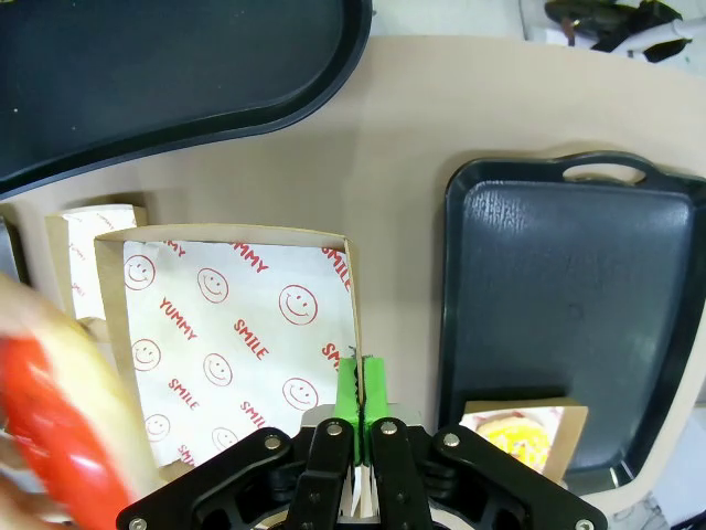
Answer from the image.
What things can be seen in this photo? There are dark trays, paper-lined cardboard boxes, a blurry red and cream object, a small yellow item in a box, and a black gripper with green tips on a beige table.
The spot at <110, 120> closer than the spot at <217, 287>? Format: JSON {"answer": false}
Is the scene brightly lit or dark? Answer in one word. Bright
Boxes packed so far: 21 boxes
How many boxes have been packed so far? So far, 21 boxes have been packed.
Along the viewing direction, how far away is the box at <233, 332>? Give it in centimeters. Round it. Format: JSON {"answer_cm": 17}
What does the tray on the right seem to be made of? It seems to be made of black plastic.
